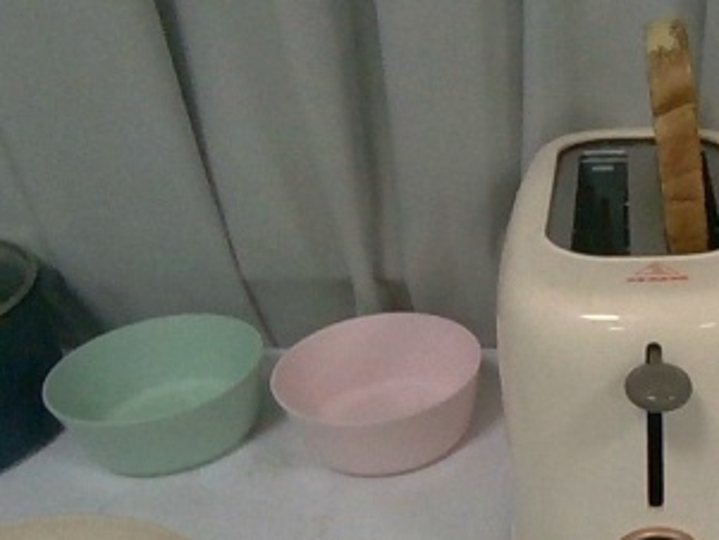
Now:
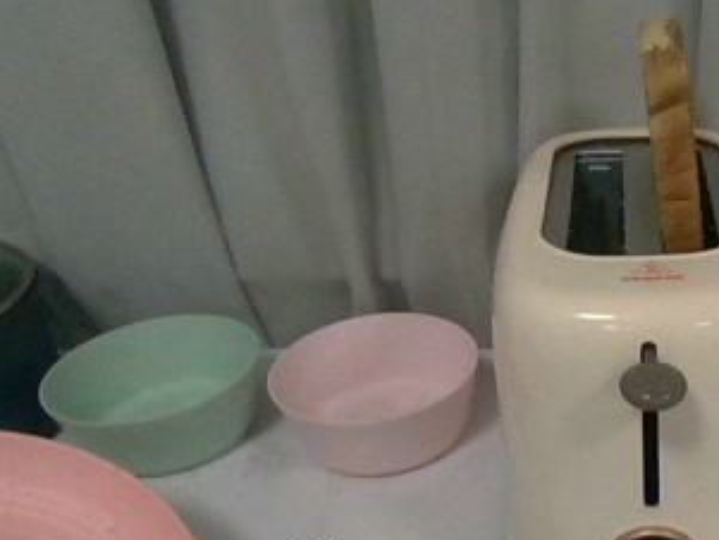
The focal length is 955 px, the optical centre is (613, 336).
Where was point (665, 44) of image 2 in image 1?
[670, 45]
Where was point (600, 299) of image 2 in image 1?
[605, 300]
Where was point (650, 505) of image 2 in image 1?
[655, 506]
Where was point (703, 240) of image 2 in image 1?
[708, 241]
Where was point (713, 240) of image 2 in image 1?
[717, 241]
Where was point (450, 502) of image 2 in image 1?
[453, 503]
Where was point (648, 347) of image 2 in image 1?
[653, 348]
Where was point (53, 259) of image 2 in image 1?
[56, 257]
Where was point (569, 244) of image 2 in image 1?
[573, 245]
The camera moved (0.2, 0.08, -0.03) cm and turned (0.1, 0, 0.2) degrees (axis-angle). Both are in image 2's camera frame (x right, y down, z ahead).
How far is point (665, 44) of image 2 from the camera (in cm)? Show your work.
Match in image 1: (670, 45)
Lens distortion: small
With the camera's turn undone = (670, 45) rotated by (-0.1, 0, -0.2) degrees = (669, 47)
Disparity in x = 669 - 665 = 4 px, too small to triangulate
Estimated depth ≈ 40.3 cm
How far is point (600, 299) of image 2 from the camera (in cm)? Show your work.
Match in image 1: (605, 300)
Lens distortion: small
With the camera's turn undone = (605, 300) rotated by (-0.1, 0, -0.2) degrees = (605, 302)
Disparity in x = 605 - 600 = 5 px, too small to triangulate
Estimated depth ≈ 36.2 cm
